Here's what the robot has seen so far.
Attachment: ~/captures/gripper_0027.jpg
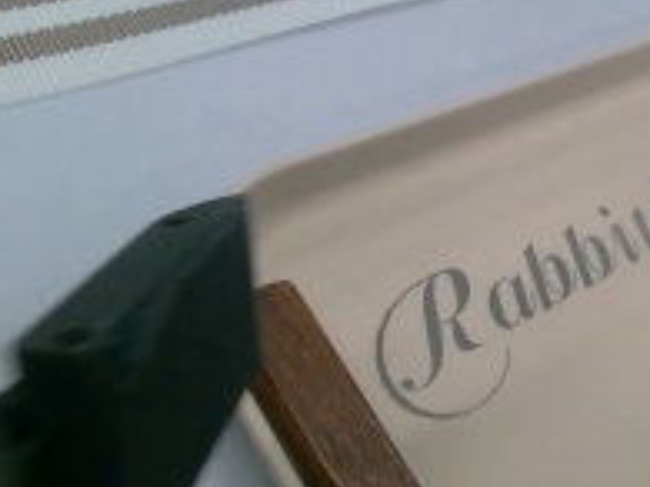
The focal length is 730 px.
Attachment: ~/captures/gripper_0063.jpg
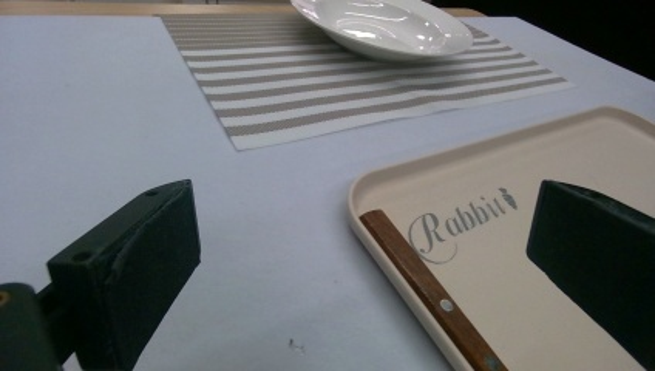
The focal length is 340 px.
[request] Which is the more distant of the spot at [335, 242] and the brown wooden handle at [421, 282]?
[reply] the spot at [335, 242]
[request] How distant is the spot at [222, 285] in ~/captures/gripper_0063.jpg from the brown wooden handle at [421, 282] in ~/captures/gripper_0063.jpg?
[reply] 93 mm
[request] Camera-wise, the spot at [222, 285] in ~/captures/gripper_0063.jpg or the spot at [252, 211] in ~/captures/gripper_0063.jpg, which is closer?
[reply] the spot at [222, 285] in ~/captures/gripper_0063.jpg
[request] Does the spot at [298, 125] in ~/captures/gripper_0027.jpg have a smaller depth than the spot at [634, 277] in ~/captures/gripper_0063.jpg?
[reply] no
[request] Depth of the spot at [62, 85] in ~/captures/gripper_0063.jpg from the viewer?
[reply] 238 mm
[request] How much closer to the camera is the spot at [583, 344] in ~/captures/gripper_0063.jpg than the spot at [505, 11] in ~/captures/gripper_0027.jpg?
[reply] 72 mm
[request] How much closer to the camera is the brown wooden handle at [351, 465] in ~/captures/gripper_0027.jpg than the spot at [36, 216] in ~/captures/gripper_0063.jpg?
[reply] 36 mm
